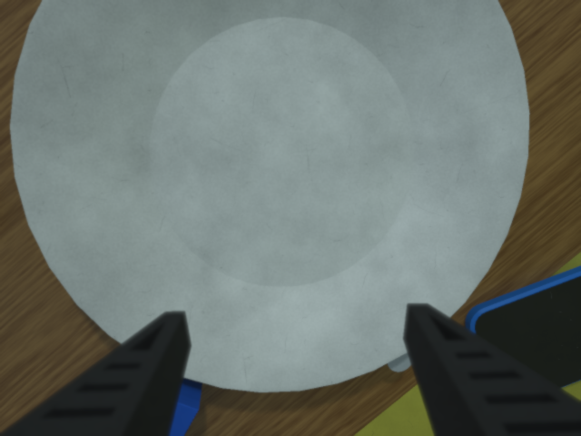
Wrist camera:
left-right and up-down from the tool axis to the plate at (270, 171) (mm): left by 10, then up by 5
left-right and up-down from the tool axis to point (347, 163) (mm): right by 29, then up by 7
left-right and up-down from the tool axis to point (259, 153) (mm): left by 16, then up by 14
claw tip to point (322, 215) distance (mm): 111
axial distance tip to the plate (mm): 110
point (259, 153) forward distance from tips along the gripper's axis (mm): 111
